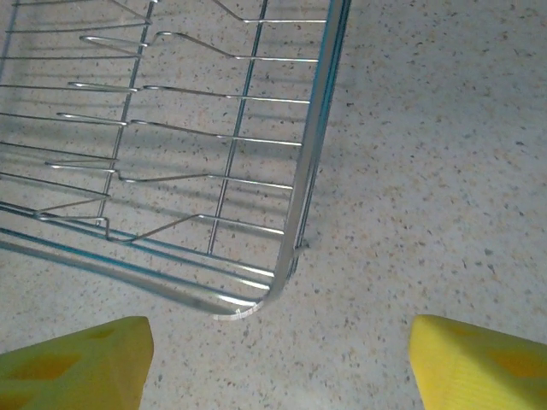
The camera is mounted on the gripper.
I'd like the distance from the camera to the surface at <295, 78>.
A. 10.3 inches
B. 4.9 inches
A
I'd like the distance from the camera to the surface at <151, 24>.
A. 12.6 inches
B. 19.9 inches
A
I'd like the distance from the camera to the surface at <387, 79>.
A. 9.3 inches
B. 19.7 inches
A
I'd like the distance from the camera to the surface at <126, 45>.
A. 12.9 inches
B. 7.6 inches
A
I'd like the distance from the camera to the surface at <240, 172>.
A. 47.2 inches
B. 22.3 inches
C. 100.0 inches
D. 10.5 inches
D
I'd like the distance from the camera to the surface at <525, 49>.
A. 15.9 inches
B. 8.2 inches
B
